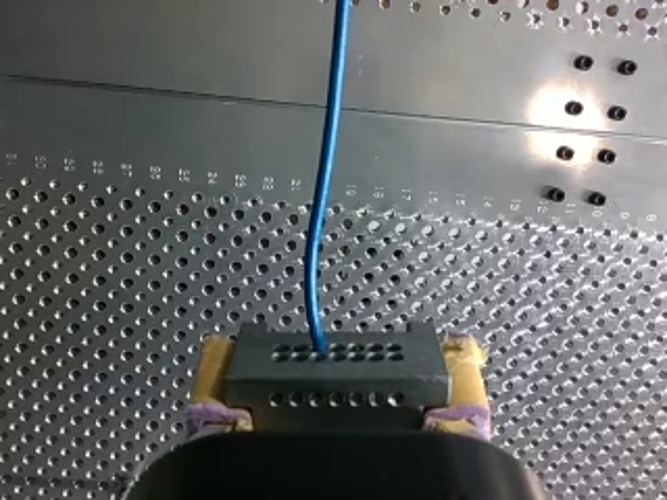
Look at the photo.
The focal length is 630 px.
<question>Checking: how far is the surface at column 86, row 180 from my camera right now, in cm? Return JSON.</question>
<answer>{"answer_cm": 43}</answer>
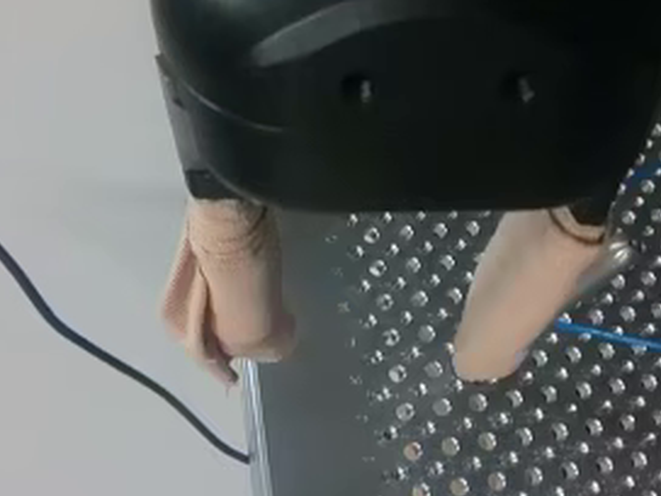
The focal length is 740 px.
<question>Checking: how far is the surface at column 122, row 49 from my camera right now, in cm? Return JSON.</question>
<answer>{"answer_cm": 44}</answer>
